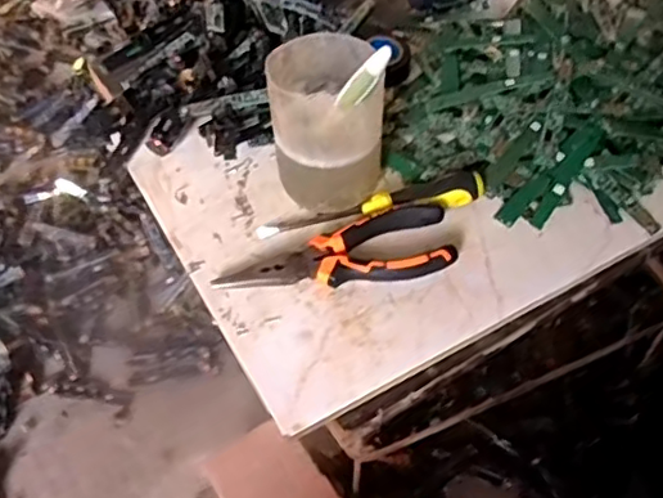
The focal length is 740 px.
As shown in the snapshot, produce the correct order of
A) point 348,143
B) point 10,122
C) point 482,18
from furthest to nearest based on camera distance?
point 10,122 → point 482,18 → point 348,143

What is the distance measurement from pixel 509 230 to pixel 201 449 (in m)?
0.549

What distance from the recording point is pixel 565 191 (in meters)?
0.531

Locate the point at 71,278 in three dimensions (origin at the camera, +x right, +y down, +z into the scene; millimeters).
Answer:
(-351, 40, 1005)

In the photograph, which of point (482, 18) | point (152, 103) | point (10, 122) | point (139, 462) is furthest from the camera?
point (10, 122)

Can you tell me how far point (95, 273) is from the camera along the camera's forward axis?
1013 mm

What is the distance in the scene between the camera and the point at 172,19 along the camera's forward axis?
0.651 meters

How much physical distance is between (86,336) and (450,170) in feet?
2.020

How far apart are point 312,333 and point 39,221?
2.334ft

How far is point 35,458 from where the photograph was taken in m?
0.867

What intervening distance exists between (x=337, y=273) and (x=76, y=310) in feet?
1.997

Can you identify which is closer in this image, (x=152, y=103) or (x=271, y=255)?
(x=271, y=255)

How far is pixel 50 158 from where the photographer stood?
3.742 feet

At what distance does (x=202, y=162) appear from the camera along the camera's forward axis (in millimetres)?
552

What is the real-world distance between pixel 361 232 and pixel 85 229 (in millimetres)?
642

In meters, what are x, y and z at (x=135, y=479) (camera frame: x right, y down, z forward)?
(-0.229, 0.269, 0.870)

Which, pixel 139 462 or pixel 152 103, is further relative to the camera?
pixel 139 462

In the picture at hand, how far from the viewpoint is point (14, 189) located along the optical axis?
1107 mm

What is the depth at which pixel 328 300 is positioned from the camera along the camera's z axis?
478 millimetres

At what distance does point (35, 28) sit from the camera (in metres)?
1.305

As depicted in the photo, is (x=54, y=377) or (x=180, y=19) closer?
(x=180, y=19)

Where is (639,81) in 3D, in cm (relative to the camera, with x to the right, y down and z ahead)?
(23.1, -12.6, 54.9)

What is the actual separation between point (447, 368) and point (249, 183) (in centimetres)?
19.6
